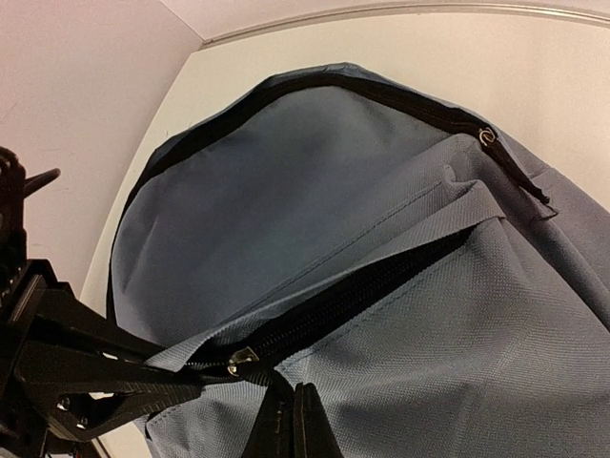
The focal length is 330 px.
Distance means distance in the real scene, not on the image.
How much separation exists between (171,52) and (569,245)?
0.714 m

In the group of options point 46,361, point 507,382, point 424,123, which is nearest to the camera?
point 46,361

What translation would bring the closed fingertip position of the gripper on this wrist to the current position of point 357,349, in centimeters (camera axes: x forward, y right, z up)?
(6.5, 2.8, -1.0)

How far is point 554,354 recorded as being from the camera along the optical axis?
0.120 metres

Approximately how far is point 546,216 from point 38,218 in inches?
26.67

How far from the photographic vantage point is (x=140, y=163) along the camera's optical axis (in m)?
0.537

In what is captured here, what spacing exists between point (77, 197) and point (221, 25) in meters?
0.430

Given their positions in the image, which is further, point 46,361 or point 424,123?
point 424,123

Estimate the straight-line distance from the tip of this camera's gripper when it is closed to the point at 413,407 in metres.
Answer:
0.080

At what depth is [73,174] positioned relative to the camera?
49.6 cm

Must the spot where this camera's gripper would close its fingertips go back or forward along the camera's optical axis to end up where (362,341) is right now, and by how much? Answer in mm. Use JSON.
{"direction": "forward", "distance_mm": 66}

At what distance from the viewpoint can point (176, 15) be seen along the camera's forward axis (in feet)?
1.812

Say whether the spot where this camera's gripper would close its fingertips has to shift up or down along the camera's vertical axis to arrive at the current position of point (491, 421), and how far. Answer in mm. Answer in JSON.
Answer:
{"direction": "down", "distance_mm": 43}

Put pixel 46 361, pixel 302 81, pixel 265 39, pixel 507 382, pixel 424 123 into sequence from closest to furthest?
pixel 46 361 → pixel 507 382 → pixel 424 123 → pixel 302 81 → pixel 265 39

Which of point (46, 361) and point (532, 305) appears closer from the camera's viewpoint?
point (46, 361)

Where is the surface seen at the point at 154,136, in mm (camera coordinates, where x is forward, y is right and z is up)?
(540, -259, 167)

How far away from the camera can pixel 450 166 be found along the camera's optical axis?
0.169 m

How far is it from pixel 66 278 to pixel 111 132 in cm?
29.1

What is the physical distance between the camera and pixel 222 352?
0.131 metres

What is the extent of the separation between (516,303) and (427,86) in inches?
8.99

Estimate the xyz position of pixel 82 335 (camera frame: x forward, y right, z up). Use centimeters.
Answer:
(11.6, -9.3, -4.6)

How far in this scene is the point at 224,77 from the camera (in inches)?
18.81

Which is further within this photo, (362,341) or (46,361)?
(362,341)

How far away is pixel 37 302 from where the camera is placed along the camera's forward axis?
0.367 feet

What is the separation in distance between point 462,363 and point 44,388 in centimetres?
18.5

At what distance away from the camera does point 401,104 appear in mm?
213

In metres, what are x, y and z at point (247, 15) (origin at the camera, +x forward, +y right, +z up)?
(0.501, -0.092, 0.384)
